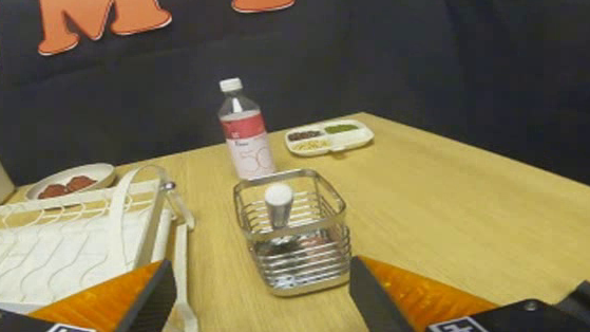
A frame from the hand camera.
Question: What distance separates pixel (x=62, y=35) from the camera, in cm?
Answer: 61.8

Question: how far away is pixel (x=164, y=71) from the camera in this shot
Answer in cm.
Answer: 70.9

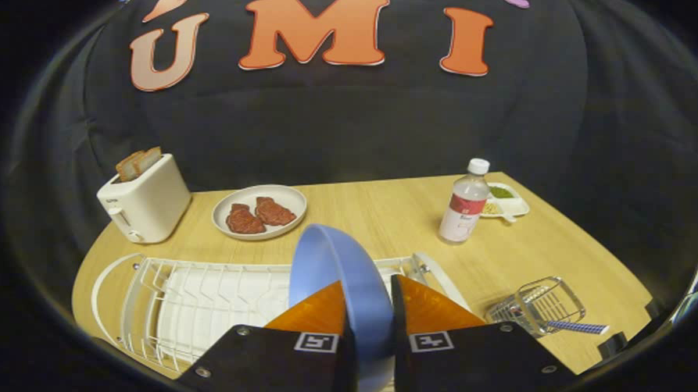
Question: What distance separates pixel (x=371, y=201) from the camera, in cm?
Answer: 55.0

Question: how far away is the wooden table @ (x=391, y=211) from the camera in this shot
Answer in cm.
Answer: 51.3

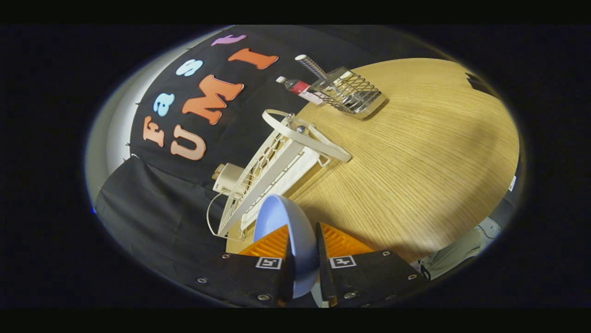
Question: What distance separates pixel (x=283, y=73) from the camera, in cm?
Answer: 60.5

Question: how far away is the wooden table @ (x=415, y=162) from the camera in this shot
Answer in cm.
Answer: 11.1

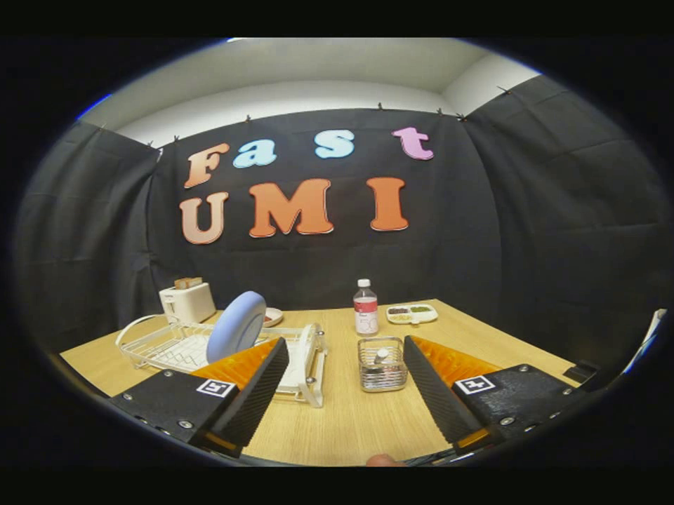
Question: What distance separates pixel (x=289, y=209) from the camera, in cm?
Answer: 88.5

Question: how far away is the wooden bench @ (x=346, y=421) from the camera in this shot
Answer in cm.
Answer: 23.9

